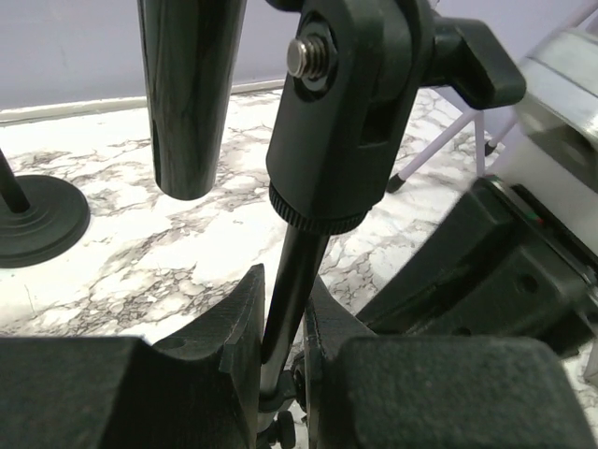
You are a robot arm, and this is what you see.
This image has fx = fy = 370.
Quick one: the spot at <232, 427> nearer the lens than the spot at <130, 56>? yes
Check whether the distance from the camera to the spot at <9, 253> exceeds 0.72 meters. no
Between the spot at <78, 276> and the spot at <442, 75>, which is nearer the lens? the spot at <442, 75>
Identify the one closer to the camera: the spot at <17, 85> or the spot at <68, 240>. the spot at <68, 240>
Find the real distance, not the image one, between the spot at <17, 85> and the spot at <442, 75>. 0.576 meters
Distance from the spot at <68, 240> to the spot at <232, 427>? 0.358 meters
